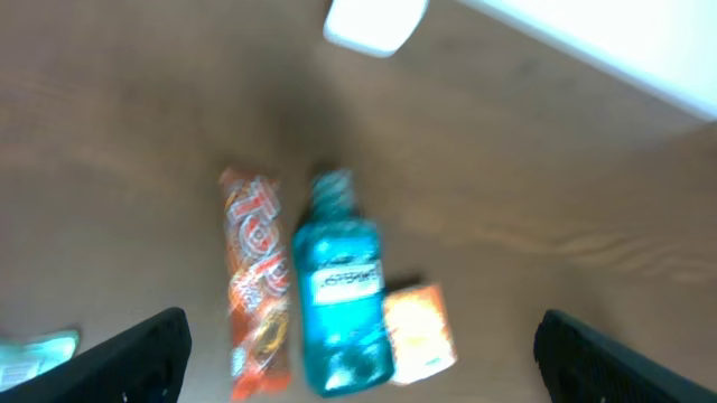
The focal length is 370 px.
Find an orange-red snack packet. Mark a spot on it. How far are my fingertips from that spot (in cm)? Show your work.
Where the fingertips would meet: pixel (357, 330), depth ≈ 9.5 cm
Orange-red snack packet: pixel (254, 247), depth ≈ 28.0 cm
Forward = object depth − fingertip depth = 28.0 − 9.5 = 18.5 cm
Right of the fingertips ≈ -8.1 cm
Down from the fingertips ≈ 0.2 cm
Total distance = √(forward² + right² + down²) = √(18.5² + (-8.1)² + 0.2²) = 20.2 cm
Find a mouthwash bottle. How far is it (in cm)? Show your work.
Location: (337, 242)
Edges: (299, 287), (382, 278)
Span in pixels = √((382 − 299)² + (287 − 278)²) = 83 px
True span ≈ 6.9 cm
Distance = focal length × true span ÷ span in pixels = 370 × 6.9 ÷ 83 = 30.8 cm
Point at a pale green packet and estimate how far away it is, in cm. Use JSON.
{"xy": [28, 358], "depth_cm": 22.6}
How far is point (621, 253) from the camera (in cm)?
51.1
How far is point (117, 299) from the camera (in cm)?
26.1
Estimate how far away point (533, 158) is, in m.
0.483
